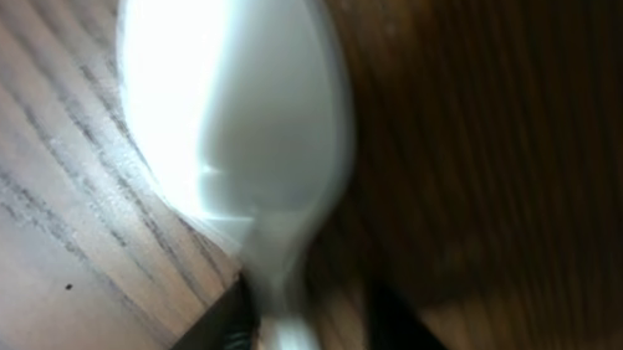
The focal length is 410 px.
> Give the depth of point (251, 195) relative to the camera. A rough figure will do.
0.08 m
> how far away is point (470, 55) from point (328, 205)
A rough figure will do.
0.04 m
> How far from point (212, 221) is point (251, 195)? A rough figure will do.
0.01 m
